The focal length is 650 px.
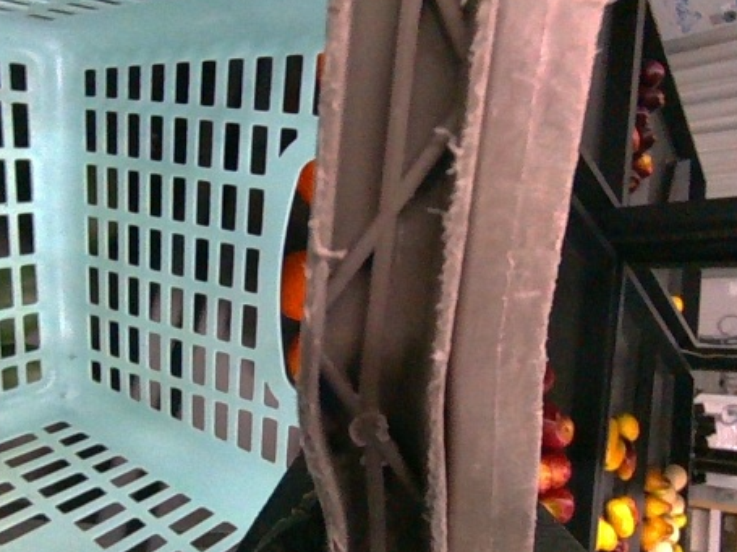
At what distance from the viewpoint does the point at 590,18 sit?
0.075 m

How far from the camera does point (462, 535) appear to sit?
6.9 centimetres

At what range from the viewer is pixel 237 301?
302mm

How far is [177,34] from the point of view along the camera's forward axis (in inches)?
11.48

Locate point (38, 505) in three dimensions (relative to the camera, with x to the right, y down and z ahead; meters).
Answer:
(-0.153, 0.106, 0.283)

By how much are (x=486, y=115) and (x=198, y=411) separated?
29.3 centimetres

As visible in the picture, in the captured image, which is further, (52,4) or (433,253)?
(52,4)

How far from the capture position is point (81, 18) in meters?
0.298

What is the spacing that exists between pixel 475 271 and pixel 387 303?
10mm

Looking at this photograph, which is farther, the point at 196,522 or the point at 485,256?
the point at 196,522

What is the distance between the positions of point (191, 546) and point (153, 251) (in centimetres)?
14.6

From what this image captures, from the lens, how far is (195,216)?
0.308 metres

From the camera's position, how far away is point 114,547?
0.266 meters

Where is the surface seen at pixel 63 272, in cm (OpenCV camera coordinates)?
(-16.9, -0.2, 35.2)

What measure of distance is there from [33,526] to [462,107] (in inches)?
11.17

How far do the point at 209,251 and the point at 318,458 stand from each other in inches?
9.75

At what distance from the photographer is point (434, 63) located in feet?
0.243

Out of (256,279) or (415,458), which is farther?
(256,279)

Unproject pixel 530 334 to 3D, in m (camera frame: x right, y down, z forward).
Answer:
(0.018, 0.007, 0.074)

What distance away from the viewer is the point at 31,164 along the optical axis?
1.070ft

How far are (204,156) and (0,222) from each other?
0.115 meters
